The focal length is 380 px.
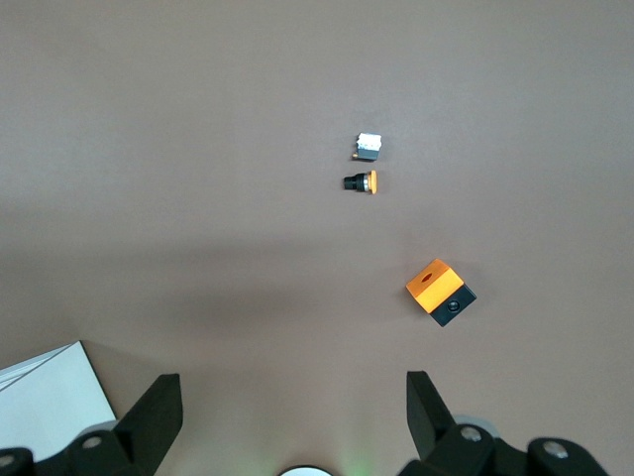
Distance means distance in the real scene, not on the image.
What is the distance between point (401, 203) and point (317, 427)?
1.424ft

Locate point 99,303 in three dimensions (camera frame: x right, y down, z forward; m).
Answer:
(-0.389, 0.114, 0.673)

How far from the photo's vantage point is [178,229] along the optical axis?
0.65 meters

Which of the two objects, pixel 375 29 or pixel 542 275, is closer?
pixel 375 29

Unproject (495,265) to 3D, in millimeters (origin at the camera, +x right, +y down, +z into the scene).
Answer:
(299, 44, 648)

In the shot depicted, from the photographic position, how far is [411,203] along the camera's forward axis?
0.64 m

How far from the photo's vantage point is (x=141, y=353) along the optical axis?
68.5cm

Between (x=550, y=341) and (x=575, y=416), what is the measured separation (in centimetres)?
15.3

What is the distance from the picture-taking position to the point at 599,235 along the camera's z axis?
636 mm

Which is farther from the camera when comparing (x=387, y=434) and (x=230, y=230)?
(x=387, y=434)

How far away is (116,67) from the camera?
2.009 feet

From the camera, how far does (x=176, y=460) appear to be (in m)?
0.72

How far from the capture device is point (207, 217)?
64.6 centimetres

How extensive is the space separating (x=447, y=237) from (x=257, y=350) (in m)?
0.38

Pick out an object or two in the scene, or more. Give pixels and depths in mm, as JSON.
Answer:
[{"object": "cabinet", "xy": [45, 398], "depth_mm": 568}]

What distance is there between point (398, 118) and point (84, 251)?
0.58m

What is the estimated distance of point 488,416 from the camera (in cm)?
69.1

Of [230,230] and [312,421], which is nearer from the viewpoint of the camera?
[230,230]
